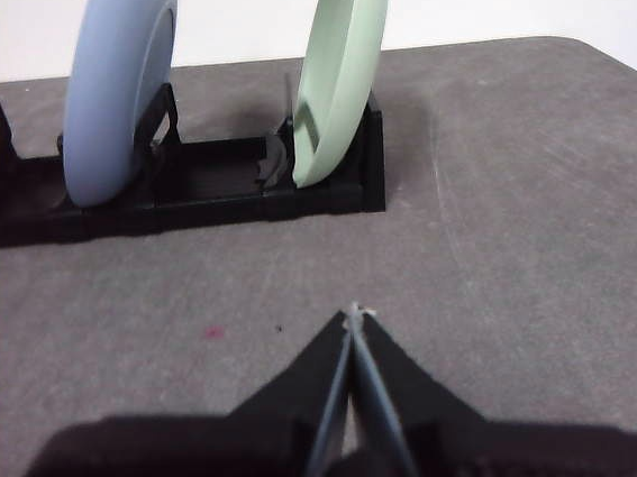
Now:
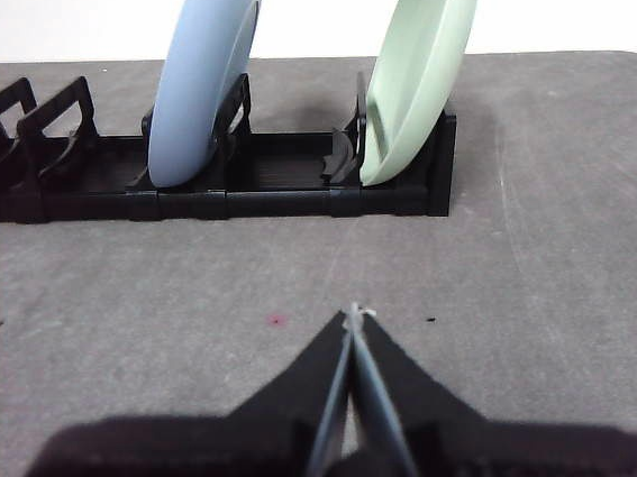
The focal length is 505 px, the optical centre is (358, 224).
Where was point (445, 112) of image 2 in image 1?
[370, 108]
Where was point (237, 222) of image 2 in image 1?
[170, 236]
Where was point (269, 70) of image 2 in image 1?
[199, 77]
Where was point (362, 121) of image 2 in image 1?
[289, 123]
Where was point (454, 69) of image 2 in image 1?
[372, 63]
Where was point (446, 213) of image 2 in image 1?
[383, 208]
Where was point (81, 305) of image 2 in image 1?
[6, 337]
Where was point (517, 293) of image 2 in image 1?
[453, 280]
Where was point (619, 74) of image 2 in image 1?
[546, 59]
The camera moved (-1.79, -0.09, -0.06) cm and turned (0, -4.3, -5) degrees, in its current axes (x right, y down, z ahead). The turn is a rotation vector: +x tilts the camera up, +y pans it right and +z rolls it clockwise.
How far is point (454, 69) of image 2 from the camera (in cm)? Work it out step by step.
In image 1: (372, 63)
Lens distortion: small
Corrected for the turn = (372, 63) rotated by (0, 4.3, 5) degrees = (424, 66)
Parallax in x = 424 - 454 = -30 px
Pixels from centre = 424 - 358 = 66 px
Depth = (focal length * move right - pixels from centre * move ahead) / parallax = (505 * (-1.79) - 66 * (-0.06)) / (-30) = (-903.95 - (-3.96)) / (-30) = -899.99 / (-30) = 30.0 cm
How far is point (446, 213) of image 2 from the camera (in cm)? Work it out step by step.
In image 1: (383, 208)
Lens distortion: small
Corrected for the turn = (383, 208) rotated by (0, 4.3, 5) degrees = (422, 212)
Parallax in x = 422 - 446 = -24 px
Pixels from centre = 422 - 358 = 64 px
Depth = (focal length * move right - pixels from centre * move ahead) / parallax = (505 * (-1.79) - 64 * (-0.06)) / (-24) = (-903.95 - (-3.84)) / (-24) = -900.11 / (-24) = 37.5 cm
